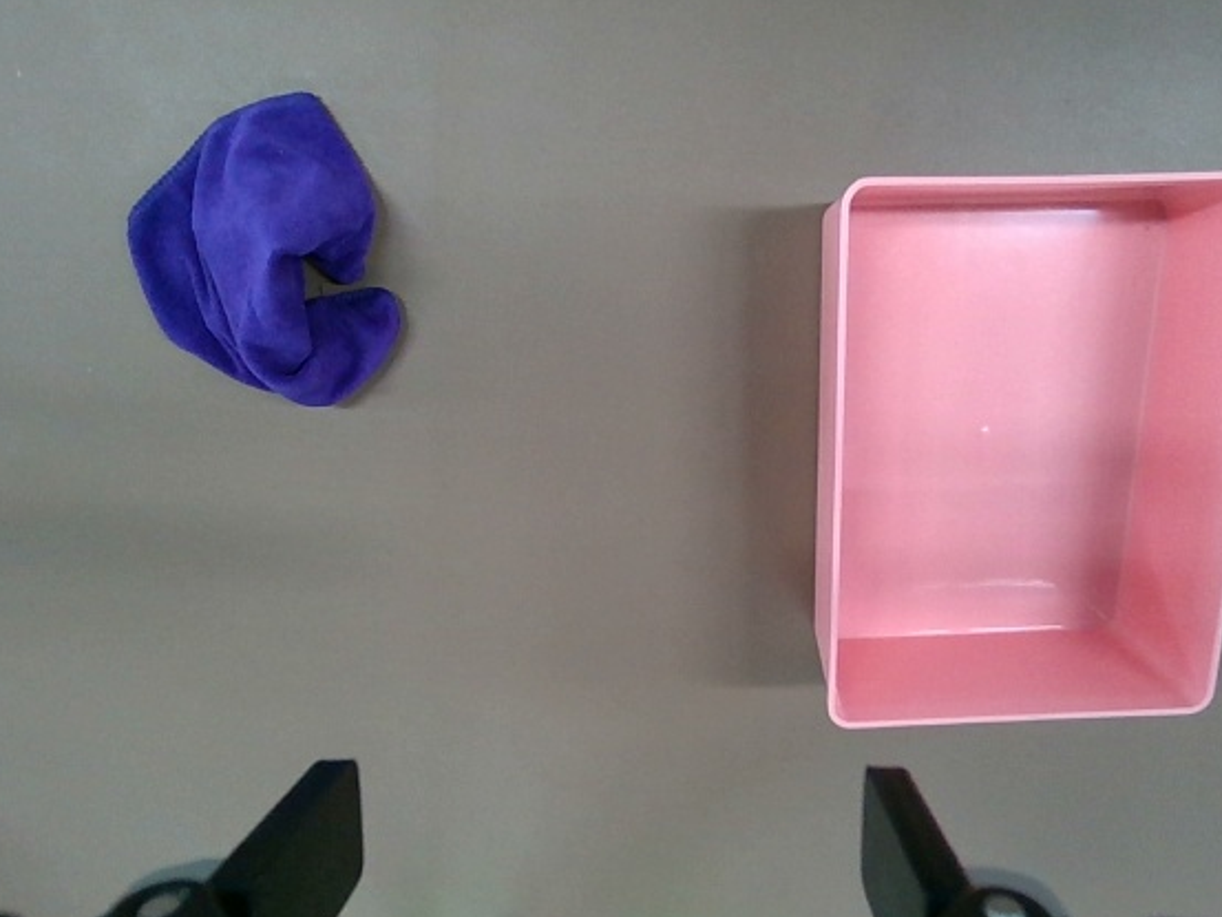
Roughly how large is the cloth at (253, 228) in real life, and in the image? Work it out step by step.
Real size ≈ 17.7 cm
Edge pixels: (209, 126), (330, 406)
Size in pixels = √((330 - 209)² + (406 - 126)²) = 305 px
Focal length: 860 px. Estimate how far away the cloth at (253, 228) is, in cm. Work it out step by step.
Depth = focal length × real size / size in pixels = 860 × 17.7 / 305 = 49.9 cm
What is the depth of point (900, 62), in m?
0.518
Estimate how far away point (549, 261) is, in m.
0.545
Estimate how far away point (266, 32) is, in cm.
50.4
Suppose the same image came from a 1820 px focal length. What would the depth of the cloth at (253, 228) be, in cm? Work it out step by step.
Depth = focal length × real size / size in pixels = 1820 × 17.7 / 305 = 105.6 cm
